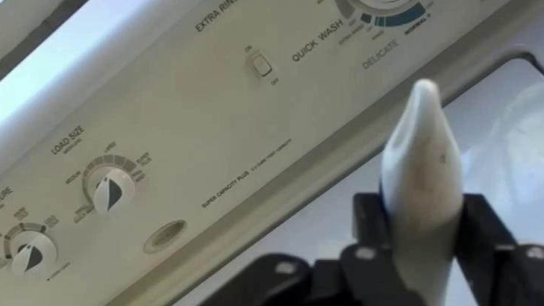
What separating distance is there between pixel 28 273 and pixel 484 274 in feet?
1.504

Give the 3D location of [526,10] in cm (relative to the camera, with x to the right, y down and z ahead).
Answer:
(20.6, -11.6, 43.1)

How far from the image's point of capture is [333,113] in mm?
451

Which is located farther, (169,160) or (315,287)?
(169,160)

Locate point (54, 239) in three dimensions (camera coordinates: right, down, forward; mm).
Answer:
(-187, 75, 490)

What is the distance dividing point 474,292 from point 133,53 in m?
0.347

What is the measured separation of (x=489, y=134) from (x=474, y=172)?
3.4 cm

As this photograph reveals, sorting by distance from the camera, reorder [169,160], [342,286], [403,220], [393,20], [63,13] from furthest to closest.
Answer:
[63,13], [169,160], [393,20], [403,220], [342,286]

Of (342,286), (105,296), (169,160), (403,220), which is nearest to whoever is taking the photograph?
(342,286)

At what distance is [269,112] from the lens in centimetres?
44.8

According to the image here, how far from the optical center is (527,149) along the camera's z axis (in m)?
0.380

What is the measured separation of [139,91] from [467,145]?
0.260 metres

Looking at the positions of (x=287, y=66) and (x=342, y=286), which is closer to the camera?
(x=342, y=286)

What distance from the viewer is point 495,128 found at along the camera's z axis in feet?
1.324

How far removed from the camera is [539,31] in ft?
1.375

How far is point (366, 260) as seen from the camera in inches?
4.80

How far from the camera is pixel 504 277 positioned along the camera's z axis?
12.6cm

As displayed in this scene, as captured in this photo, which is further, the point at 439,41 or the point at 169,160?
the point at 169,160

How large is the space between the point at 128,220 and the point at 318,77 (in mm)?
204

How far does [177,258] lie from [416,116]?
15.80 inches

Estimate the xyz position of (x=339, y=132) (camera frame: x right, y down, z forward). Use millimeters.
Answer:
(59, -18, 475)

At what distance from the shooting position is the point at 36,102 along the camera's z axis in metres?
0.447

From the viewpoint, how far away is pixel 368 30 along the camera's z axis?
42.4 cm
